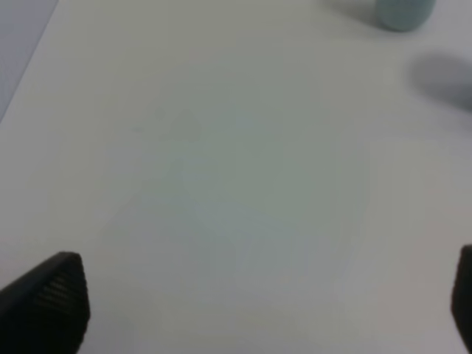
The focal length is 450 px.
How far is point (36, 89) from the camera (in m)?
0.488
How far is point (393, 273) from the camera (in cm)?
33.4
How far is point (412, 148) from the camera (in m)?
0.408
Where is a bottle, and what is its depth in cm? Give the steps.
Pixel: (400, 15)
Opposite edges: (377, 15), (429, 15)
Span in the image = 429 - 377 = 52 px
Real span ≈ 5.5 cm
Depth = focal length · real span / span in the image = 450 · 5.5 / 52 = 47.6 cm
